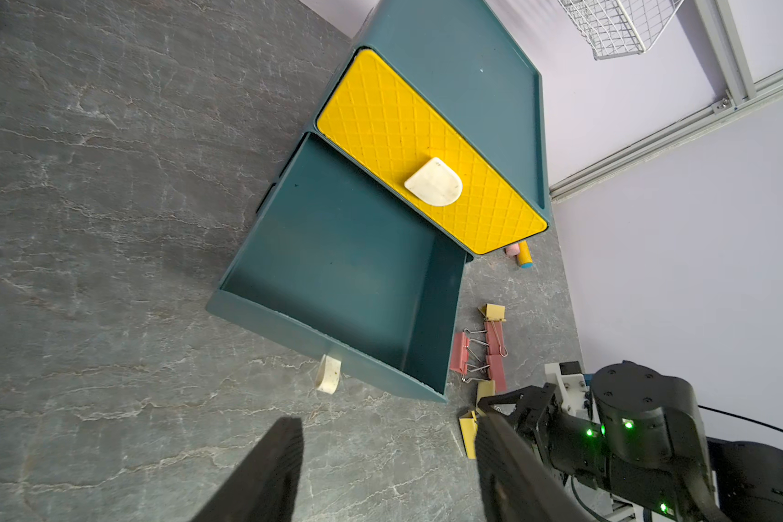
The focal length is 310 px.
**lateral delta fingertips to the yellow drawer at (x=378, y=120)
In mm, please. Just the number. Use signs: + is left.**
3

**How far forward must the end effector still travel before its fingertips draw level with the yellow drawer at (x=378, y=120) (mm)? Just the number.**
154

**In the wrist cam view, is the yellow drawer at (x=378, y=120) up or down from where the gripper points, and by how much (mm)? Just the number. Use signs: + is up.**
72

